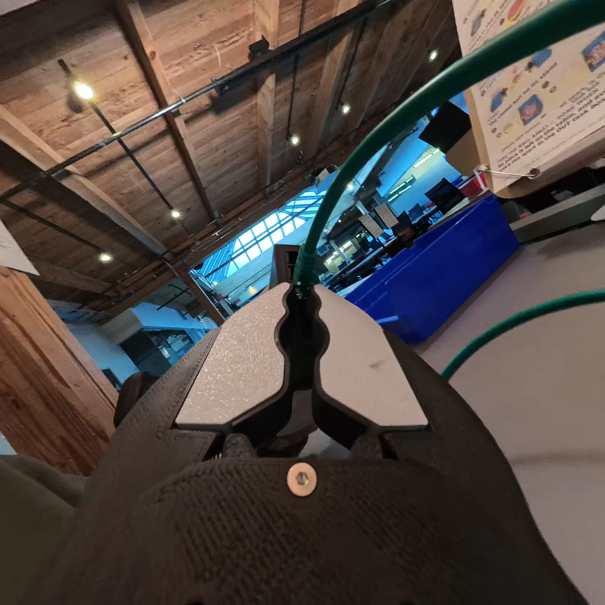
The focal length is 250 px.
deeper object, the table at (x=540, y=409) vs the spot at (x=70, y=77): The spot at (x=70, y=77)
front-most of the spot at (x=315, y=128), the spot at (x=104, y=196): The spot at (x=104, y=196)
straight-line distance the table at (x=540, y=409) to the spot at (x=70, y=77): 338 centimeters
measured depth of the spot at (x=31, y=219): 287 centimeters
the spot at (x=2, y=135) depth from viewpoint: 187 centimeters
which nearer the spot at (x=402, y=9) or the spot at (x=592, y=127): The spot at (x=592, y=127)
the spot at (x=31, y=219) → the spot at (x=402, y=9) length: 564 centimeters
